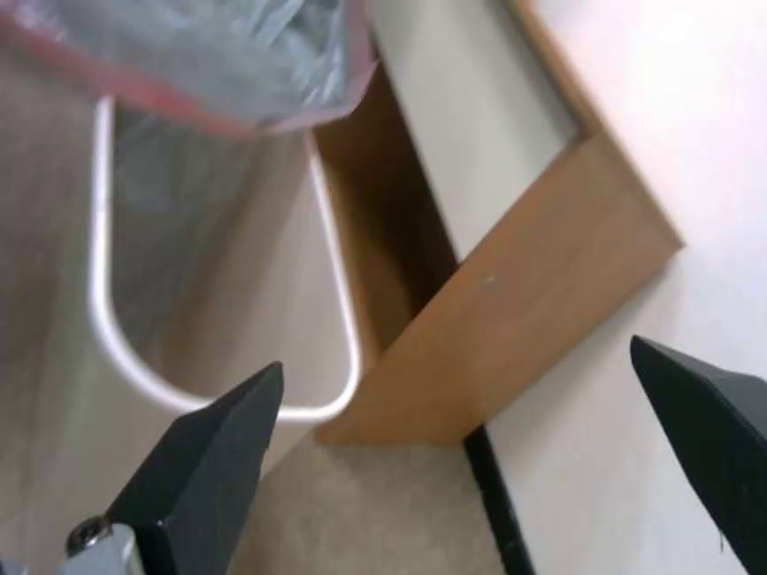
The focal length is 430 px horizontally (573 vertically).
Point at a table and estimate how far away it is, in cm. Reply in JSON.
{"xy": [531, 292], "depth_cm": 50.7}
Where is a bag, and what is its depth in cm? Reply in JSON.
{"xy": [222, 53], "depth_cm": 26.6}
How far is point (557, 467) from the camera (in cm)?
68.7
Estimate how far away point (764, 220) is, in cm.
53.8
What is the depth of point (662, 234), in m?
0.531
